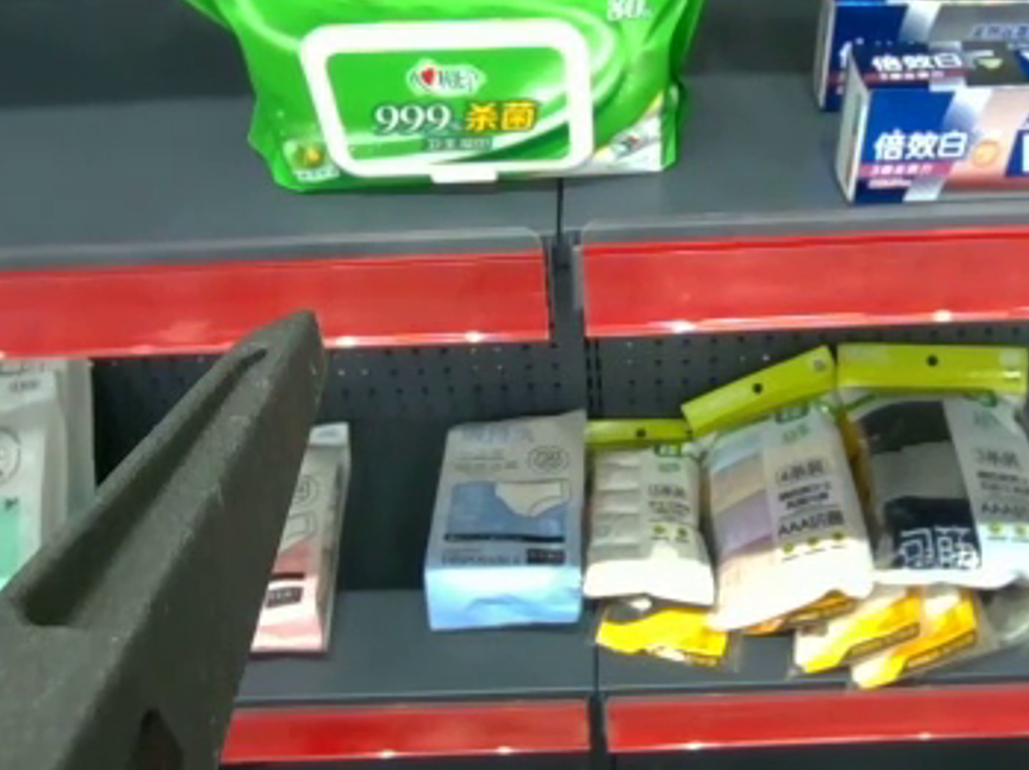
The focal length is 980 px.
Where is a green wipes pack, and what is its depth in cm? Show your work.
Position in the image: (464, 42)
Endpoints: (247, 61), (691, 33)
Apparent size = √((691 − 247)² + (61 − 33)²) = 445 px
Physical size ≈ 18.4 cm
Distance = focal length × physical size / apparent size = 980 × 18.4 / 445 = 40.5 cm
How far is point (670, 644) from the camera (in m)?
0.74
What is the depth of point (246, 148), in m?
0.49
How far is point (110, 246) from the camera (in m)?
0.43
